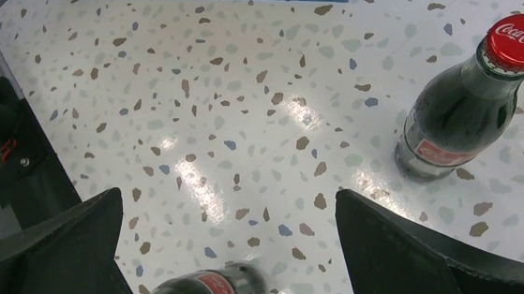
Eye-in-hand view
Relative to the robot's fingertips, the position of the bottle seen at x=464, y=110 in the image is higher.
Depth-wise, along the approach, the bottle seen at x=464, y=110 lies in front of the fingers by 0.084 m.
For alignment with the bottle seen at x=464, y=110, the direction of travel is right.
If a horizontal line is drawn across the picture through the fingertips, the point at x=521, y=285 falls below it.
